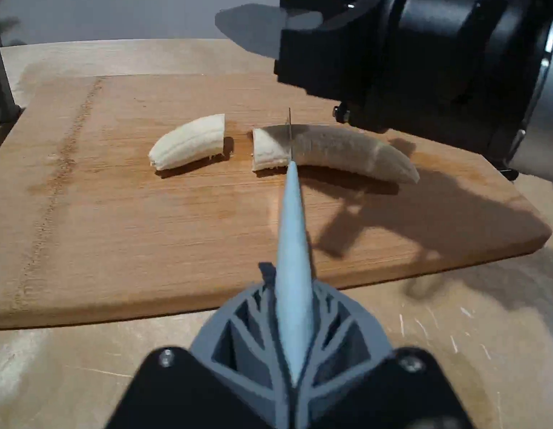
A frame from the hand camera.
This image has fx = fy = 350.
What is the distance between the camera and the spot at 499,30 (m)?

The depth is 0.108 metres.

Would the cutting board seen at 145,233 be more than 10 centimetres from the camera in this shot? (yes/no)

yes

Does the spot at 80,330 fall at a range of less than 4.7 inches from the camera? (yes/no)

no

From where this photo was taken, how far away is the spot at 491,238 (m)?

The spot at 491,238 sits about 0.208 metres away.

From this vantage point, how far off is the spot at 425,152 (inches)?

It's 10.8 inches away.

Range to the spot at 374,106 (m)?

It's about 0.146 metres away.

